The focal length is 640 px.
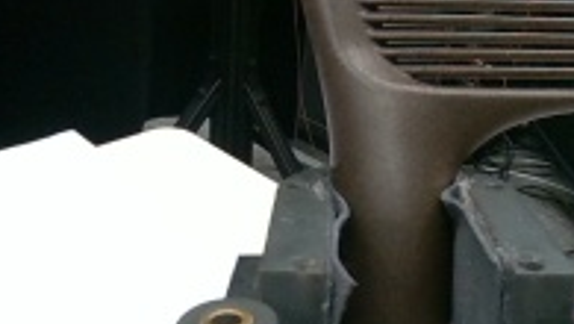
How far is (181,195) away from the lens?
476 mm

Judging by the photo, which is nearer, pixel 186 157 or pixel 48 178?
pixel 48 178

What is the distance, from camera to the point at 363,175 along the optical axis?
0.092m

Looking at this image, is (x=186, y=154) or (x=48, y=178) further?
(x=186, y=154)

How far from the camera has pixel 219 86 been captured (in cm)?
147.5

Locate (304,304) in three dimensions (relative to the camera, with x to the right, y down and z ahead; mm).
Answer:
(2, 16, 70)

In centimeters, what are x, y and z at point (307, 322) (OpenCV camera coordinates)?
(0.2, 1.8, 7.1)

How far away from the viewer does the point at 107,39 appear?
4.578 ft

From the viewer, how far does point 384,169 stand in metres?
0.091

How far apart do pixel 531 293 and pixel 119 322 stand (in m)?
0.302

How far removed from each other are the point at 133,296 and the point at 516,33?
0.305 m

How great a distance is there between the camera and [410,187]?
0.090 m

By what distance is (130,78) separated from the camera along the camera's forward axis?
57.94 inches

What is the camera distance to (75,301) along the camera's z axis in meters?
0.350

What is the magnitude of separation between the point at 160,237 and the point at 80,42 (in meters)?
1.046

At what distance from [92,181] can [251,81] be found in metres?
1.006

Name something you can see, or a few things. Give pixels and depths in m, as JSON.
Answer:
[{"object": "brown comb", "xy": [422, 54], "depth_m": 0.091}]

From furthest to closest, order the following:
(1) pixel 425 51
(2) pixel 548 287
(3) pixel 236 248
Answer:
1. (3) pixel 236 248
2. (1) pixel 425 51
3. (2) pixel 548 287
